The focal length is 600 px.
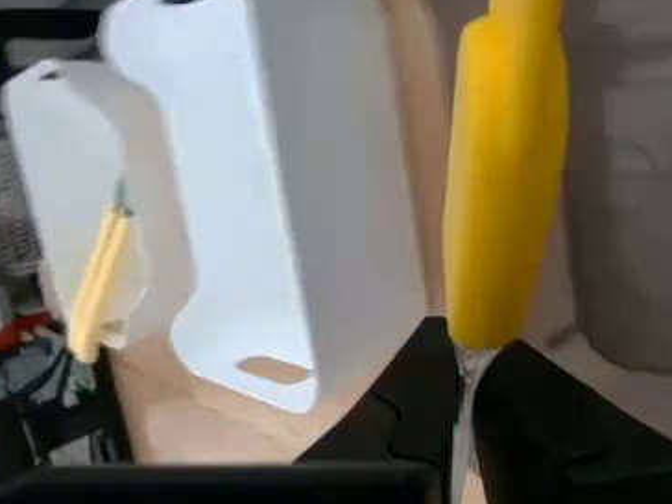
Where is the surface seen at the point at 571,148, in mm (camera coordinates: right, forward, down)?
(92, 224, -40)

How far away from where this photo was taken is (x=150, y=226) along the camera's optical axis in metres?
0.413

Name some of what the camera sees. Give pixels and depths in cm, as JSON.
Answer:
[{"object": "yellow spatula", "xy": [504, 181], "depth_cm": 7.2}]

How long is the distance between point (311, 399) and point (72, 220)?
1.061 feet

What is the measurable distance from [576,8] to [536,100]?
0.171 m

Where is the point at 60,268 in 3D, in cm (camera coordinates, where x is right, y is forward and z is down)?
(-21.6, 49.5, 1.3)

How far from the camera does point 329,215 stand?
0.247m

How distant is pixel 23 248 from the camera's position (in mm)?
575

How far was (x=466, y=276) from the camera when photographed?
3.11 inches

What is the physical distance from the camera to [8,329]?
2480mm

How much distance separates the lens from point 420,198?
289mm

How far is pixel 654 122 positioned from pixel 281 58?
13.8cm

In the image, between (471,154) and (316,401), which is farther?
(316,401)

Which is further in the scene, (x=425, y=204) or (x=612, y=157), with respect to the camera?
(x=425, y=204)

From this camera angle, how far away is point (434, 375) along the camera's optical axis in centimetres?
7.9

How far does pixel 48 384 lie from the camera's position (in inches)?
28.77

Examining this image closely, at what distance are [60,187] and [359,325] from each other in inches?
13.24

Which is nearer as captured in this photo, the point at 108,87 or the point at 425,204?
the point at 425,204
